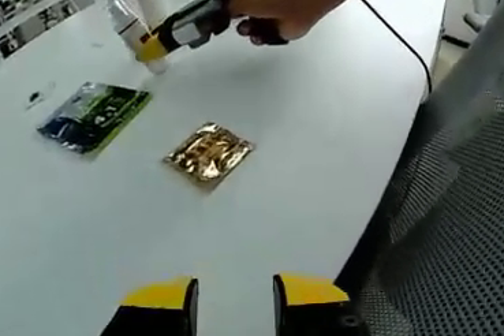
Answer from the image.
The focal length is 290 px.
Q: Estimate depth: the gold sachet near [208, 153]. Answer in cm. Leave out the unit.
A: 26.1
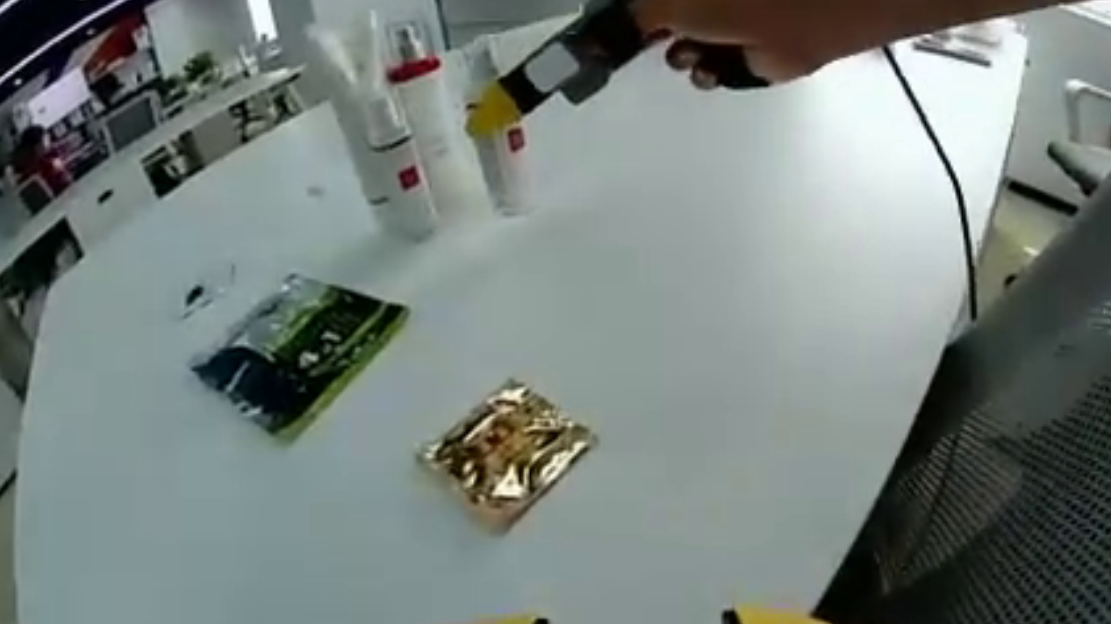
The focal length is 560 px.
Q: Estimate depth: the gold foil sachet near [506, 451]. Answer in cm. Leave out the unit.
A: 24.6
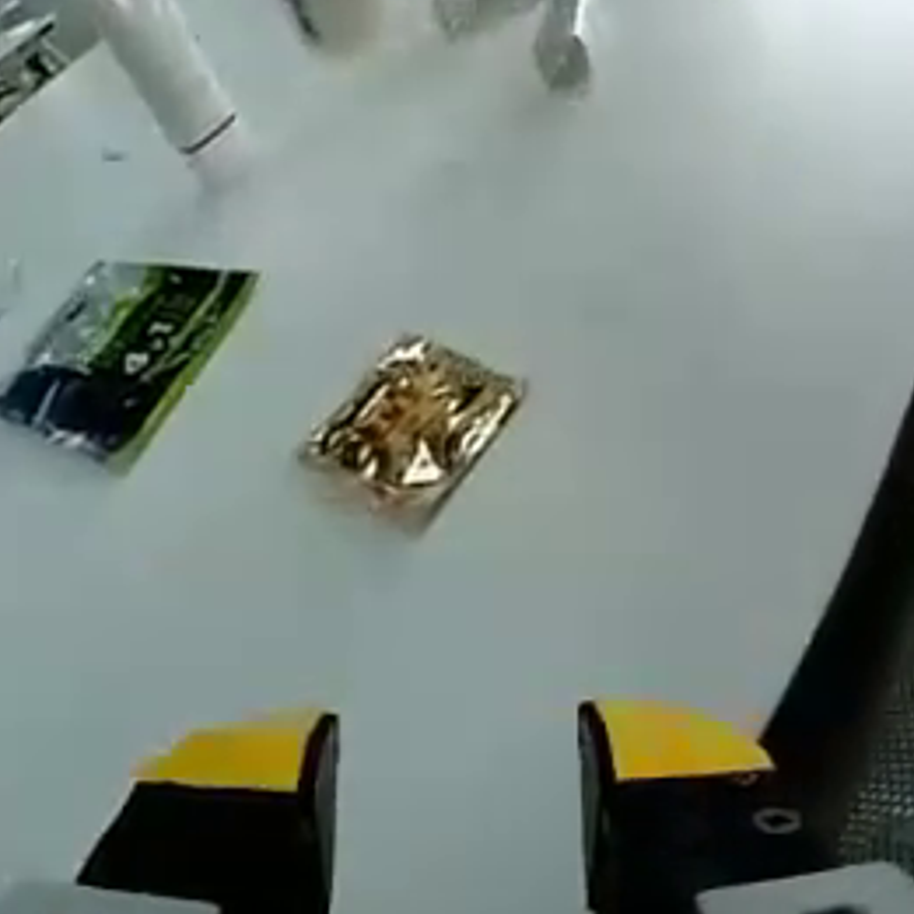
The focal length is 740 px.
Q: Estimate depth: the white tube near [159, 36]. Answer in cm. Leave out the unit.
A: 36.7
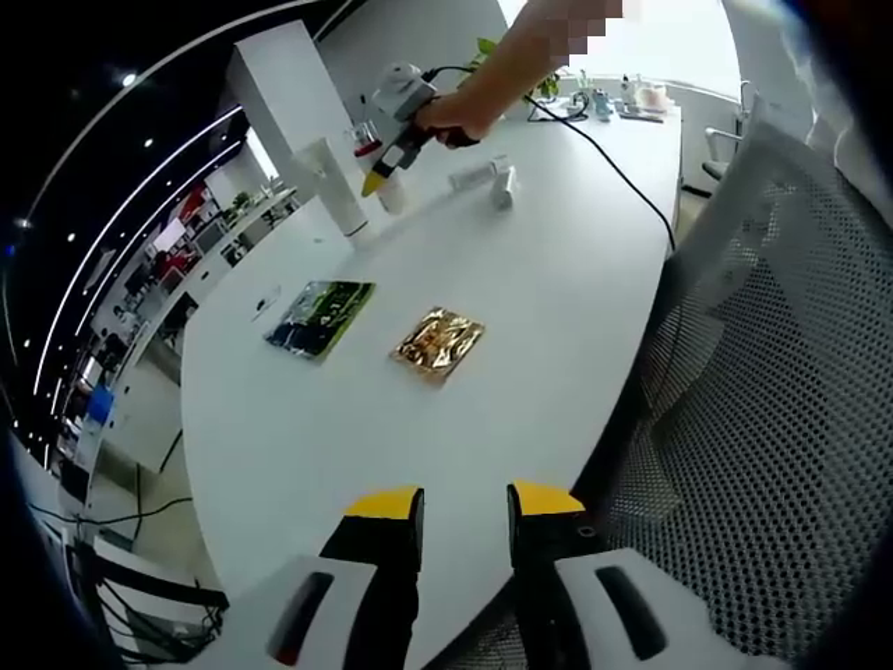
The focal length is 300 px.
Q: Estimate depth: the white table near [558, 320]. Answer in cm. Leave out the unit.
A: 22.1
